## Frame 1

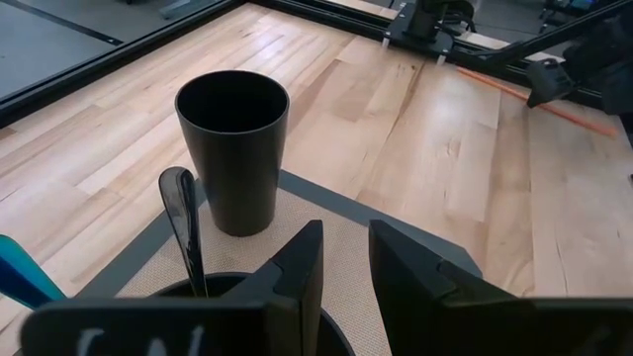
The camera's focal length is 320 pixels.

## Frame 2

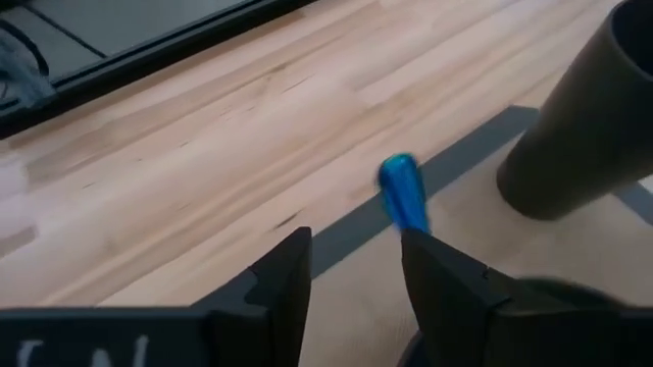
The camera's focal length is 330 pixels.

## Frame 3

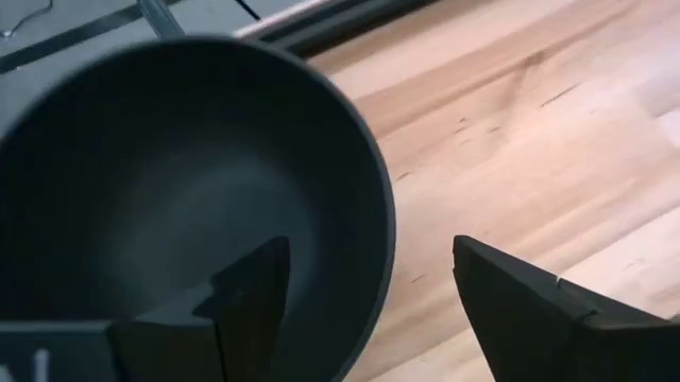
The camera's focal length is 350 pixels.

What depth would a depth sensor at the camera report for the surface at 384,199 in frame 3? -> 13.7 centimeters.
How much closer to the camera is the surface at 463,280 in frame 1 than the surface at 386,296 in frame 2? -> 15.6 centimeters.
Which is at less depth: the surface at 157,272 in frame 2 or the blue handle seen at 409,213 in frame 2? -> The blue handle seen at 409,213 in frame 2.
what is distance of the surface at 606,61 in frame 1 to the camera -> 42.1 centimeters.
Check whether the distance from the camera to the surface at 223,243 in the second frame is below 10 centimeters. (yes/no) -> No.
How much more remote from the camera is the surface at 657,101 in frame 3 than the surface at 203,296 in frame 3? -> 13.9 centimeters.
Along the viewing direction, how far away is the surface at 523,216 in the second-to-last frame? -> 24.9 centimeters.
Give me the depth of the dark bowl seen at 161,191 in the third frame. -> 18.4 centimeters.
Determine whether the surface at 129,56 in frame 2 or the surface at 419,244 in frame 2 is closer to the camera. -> The surface at 419,244 in frame 2.
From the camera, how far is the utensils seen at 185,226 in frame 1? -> 18.4 centimeters.
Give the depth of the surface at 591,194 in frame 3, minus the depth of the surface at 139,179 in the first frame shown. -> -13.9 centimeters.
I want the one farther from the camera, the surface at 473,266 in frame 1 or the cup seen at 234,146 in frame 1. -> The surface at 473,266 in frame 1.
